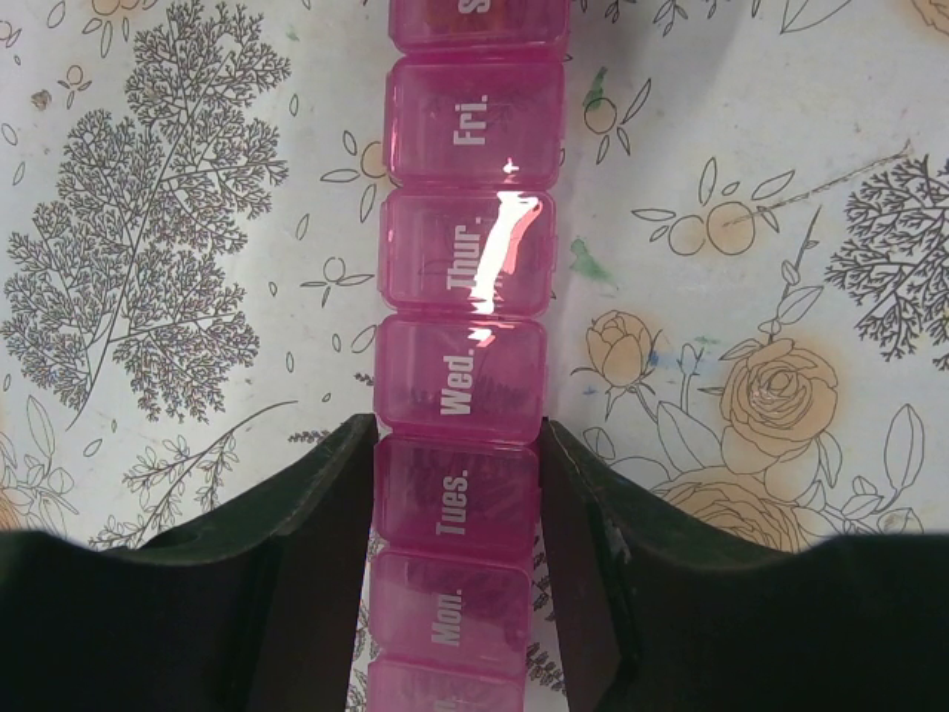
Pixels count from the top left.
Operator: The pink pill organiser @ <463, 252> is how far from the camera?
Robot: About 12.8 centimetres.
Operator: Actual length of the pink pill organiser @ <463, 252>, please.
Robot: About 3.9 centimetres.
Operator: I'm about to grab the pink pill organiser @ <463, 252>. How wide is it?
Robot: About 2.7 centimetres.
